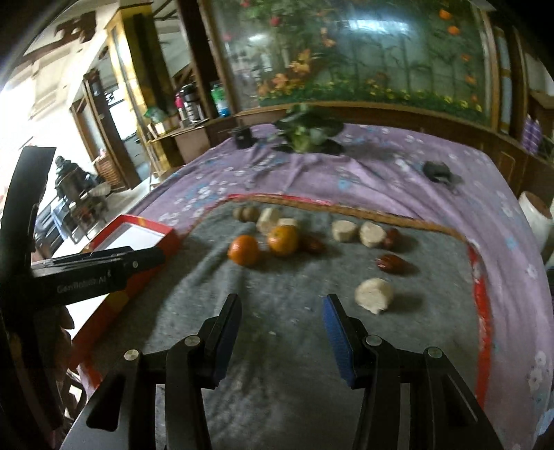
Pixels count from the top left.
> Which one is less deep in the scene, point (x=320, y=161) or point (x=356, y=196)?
point (x=356, y=196)
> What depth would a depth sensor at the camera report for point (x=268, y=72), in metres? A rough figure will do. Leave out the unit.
1.08
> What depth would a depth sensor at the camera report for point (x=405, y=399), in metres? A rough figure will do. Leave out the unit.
0.11
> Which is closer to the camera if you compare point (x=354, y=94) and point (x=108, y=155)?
point (x=354, y=94)
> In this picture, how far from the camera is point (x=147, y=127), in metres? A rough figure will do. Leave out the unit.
1.61
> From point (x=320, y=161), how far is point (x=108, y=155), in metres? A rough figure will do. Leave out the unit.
4.13
